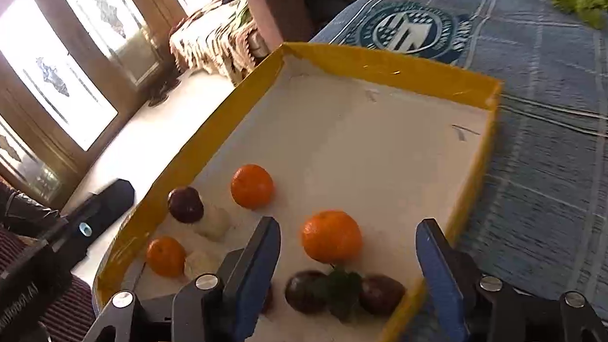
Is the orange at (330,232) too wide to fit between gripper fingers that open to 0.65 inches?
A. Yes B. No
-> A
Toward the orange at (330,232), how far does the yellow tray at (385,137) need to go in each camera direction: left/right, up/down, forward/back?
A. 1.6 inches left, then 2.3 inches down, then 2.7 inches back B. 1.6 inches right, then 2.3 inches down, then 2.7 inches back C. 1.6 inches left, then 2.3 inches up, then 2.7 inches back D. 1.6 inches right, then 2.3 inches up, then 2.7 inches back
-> A
